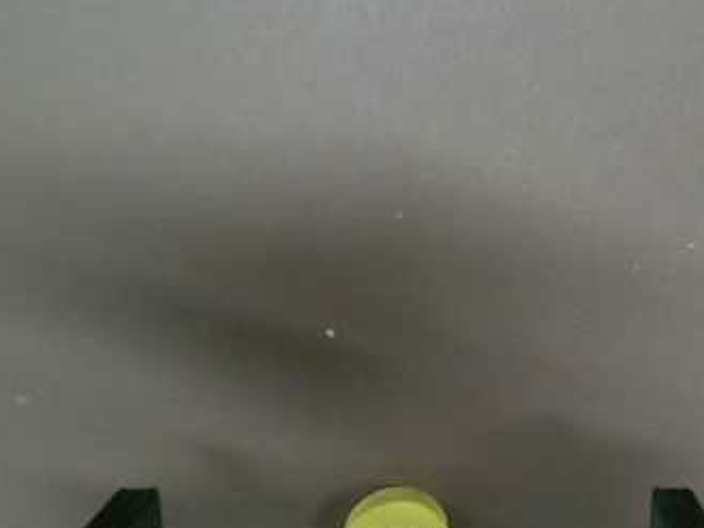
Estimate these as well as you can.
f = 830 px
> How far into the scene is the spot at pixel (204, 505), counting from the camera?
20.2 centimetres
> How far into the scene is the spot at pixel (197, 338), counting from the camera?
19.4 centimetres
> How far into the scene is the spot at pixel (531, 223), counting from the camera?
18.8 centimetres
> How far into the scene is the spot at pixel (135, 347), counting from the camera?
19.4 centimetres
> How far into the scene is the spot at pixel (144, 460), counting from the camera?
20.0 centimetres
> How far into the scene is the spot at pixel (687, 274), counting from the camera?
19.0 centimetres
